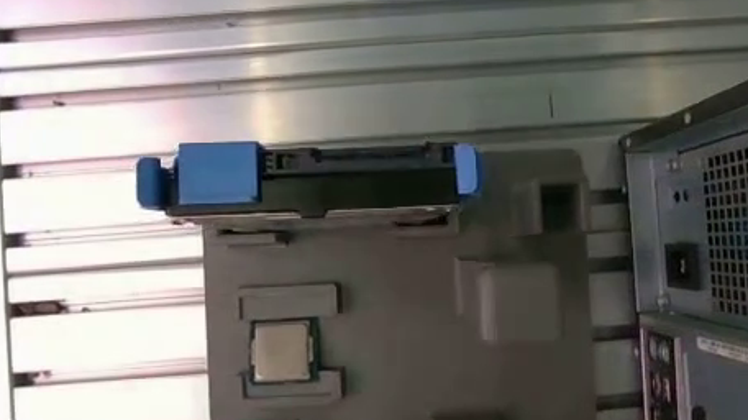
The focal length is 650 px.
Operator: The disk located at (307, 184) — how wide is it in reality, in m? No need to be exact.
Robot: Approximately 0.02 meters
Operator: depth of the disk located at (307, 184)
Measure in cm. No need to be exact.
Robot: Approximately 22 centimeters
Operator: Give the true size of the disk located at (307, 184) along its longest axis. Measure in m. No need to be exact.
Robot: Approximately 0.11 meters
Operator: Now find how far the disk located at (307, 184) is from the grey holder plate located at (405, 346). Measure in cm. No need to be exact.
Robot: Approximately 17 centimeters
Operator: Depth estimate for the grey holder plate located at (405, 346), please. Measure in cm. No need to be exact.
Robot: Approximately 37 centimeters
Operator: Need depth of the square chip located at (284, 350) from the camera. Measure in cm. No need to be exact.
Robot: Approximately 35 centimeters
